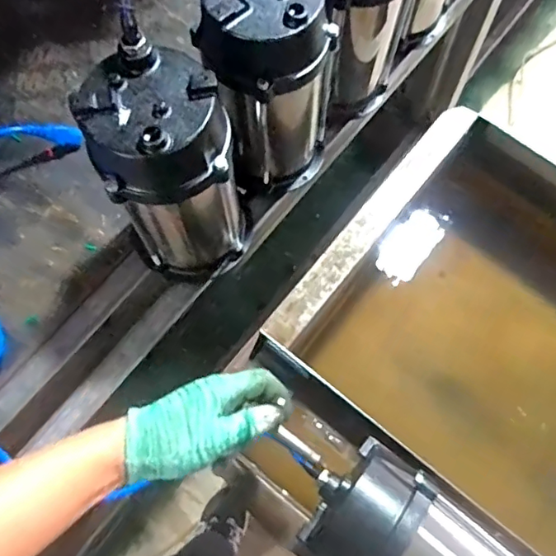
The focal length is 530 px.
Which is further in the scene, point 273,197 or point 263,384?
point 273,197

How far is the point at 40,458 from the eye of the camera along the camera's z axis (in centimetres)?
41.1

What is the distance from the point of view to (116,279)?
25.48 inches

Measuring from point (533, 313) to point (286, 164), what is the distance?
1.421 ft

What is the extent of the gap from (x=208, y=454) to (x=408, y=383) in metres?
0.49

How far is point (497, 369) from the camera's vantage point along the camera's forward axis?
0.80 metres

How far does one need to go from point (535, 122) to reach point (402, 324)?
1025 mm

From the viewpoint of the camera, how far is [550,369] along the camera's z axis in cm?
75.8

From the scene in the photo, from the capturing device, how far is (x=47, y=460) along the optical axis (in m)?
0.41

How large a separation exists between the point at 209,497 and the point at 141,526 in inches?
6.63

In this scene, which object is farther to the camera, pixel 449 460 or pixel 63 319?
pixel 449 460

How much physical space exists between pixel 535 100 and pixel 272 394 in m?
1.49

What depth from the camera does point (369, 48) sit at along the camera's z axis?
0.62 meters

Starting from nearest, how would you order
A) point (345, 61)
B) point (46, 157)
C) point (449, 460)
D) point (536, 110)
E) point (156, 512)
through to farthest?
point (345, 61), point (46, 157), point (449, 460), point (156, 512), point (536, 110)

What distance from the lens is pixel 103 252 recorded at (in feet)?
2.19

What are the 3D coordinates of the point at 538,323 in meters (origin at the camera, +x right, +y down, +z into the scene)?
(0.385, 0.068, 0.767)

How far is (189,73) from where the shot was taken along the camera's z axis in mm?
442

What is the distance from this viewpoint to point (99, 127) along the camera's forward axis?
42.6 cm

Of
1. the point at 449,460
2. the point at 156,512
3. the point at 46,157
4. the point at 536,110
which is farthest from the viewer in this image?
the point at 536,110

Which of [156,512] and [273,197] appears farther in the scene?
[156,512]

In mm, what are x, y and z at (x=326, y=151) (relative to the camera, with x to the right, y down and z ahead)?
(65, -169, 705)

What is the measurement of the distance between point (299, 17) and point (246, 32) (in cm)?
4.7

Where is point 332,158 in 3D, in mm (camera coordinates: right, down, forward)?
(76, -167, 740)
